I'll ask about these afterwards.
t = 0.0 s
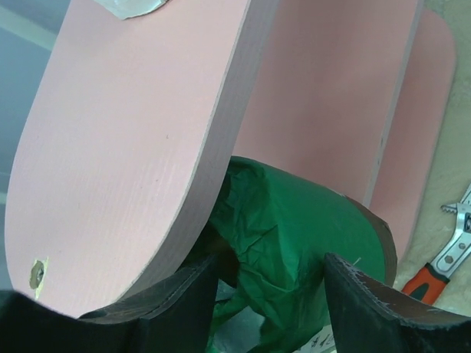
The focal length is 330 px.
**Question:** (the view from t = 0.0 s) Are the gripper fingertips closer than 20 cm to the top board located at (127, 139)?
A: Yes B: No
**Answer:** A

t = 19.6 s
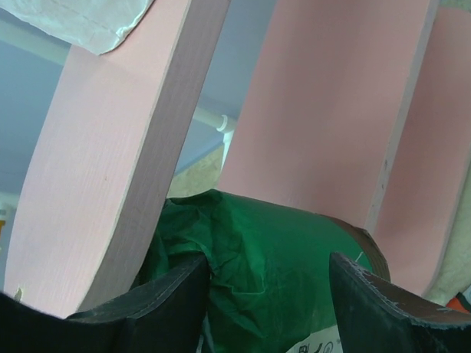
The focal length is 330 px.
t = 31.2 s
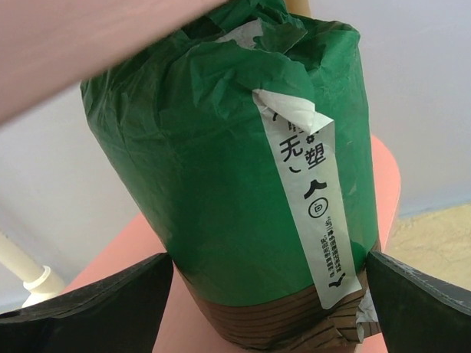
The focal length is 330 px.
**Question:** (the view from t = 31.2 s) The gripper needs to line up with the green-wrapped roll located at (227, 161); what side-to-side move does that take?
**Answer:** left: 1.0 cm

